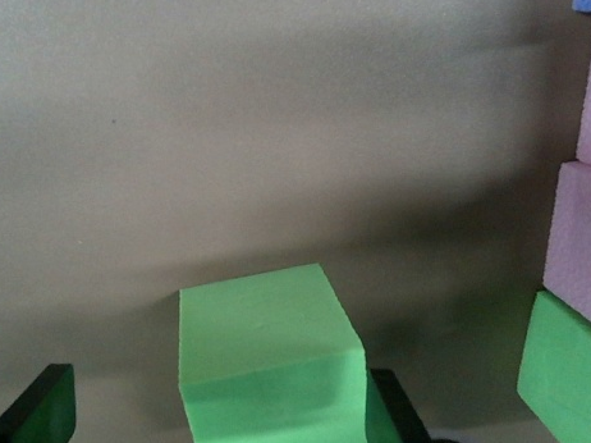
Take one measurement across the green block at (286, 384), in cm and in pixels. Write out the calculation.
Physical size ≈ 5.7 cm
Edges: (184, 405), (365, 369)
Size in pixels = √((365 − 184)² + (405 − 369)²) = 185 px
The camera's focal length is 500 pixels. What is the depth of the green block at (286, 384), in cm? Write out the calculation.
Distance from the camera = focal length × physical size / size in pixels = 500 × 5.7 / 185 = 15.4 cm
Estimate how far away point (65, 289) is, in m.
0.200
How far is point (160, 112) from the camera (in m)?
0.181
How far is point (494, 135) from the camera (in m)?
0.200
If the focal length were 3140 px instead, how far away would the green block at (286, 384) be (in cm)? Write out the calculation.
Distance from the camera = focal length × physical size / size in pixels = 3140 × 5.7 / 185 = 96.7 cm
